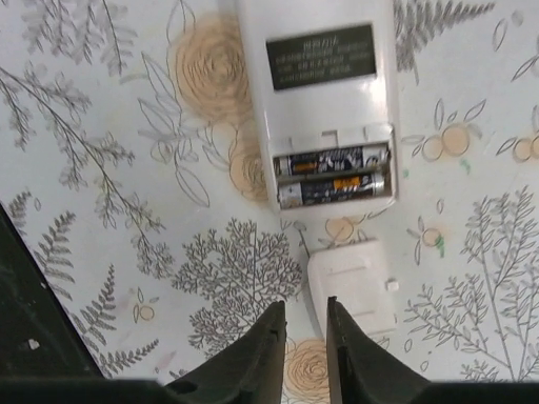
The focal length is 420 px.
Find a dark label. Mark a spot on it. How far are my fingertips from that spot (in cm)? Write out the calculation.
Where the fingertips would meet: pixel (306, 310), depth: about 14.9 cm
Dark label: pixel (334, 55), depth: about 14.3 cm
Forward = object depth - fingertip depth = 14.3 - 14.9 = -0.6 cm
Right of the fingertips: about 1.0 cm
Down from the fingertips: about -8.9 cm
Total distance = sqrt(forward^2 + right^2 + down^2) = sqrt((-0.6)^2 + 1.0^2 + (-8.9)^2) = 9.0 cm
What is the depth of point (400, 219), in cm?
18.3
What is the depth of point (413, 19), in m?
0.155
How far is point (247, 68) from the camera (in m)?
0.147
